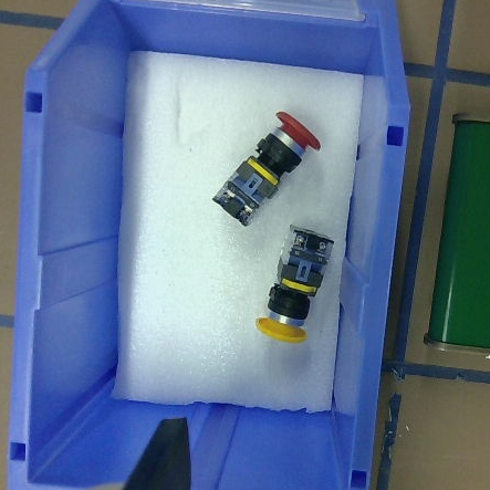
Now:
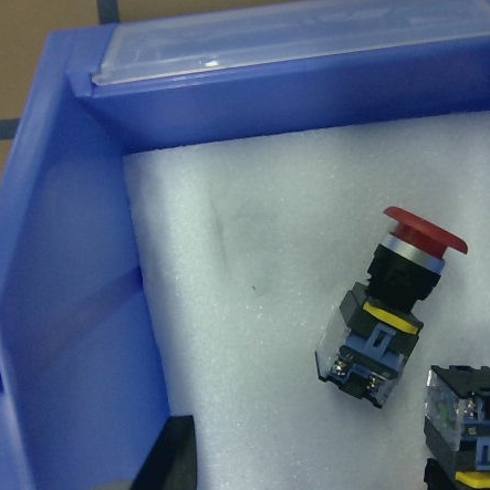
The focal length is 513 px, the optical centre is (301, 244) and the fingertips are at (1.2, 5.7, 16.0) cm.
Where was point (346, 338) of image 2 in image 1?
[233, 179]
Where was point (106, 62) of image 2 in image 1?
out of view
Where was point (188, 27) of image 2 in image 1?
out of view
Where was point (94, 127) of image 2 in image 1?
[116, 26]
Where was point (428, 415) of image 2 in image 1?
[281, 255]
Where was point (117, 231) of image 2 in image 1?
[115, 92]
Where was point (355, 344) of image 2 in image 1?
[238, 183]
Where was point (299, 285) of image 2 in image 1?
[219, 154]
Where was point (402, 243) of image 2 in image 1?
[282, 133]
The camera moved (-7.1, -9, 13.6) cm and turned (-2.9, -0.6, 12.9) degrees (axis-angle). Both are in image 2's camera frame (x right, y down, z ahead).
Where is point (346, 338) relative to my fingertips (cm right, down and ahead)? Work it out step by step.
Same point in image 1: (233, 179)
Lens distortion: small
With the camera's turn undone = (233, 179) rotated by (2.9, 0.6, -12.9) degrees = (222, 169)
Shift in y = 169 − 338 = -169 px
Pixels from centre = 169 − 244 = -75 px
Depth = (focal length × move down − pixels from centre × move ahead) / shift = (513 × (-9) − (-75) × 13.6) / (-169) = (-4617 − (-1020)) / (-169) = -3597 / (-169) = 21.3 cm
Right of the camera = (x − centre x) × depth / focal length = (346 − 301) × 21.3 / 513 = 1.9 cm
Down from the camera = (y − centre y) × depth / focal length = (338 − 244) × 21.3 / 513 = 3.9 cm
From the fingertips = (right, down, depth) − fingertips = (1.9, 3.9, 21.3) − (1.2, 5.7, 16.0) = (0.7, -1.8, 5.3) cm
Would closing now pinch that exact spot? no
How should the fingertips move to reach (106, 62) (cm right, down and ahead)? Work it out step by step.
Same point in image 1: out of view, so can't triangulate
Depth by eye ≈ 19.6 cm
Right of the camera = (x − centre x) × depth / focal length = (106 − 301) × 19.6 / 513 = -7.5 cm
Down from the camera = (y − centre y) × depth / focal length = (62 − 244) × 19.6 / 513 = -7.0 cm
From the fingertips = (right, down, depth) − fingertips = (-7.5, -7.0, 19.6) − (1.2, 5.7, 16.0) = (-8.7, -12.7, 3.6) cm
Would closing now pinch that exact spot? no
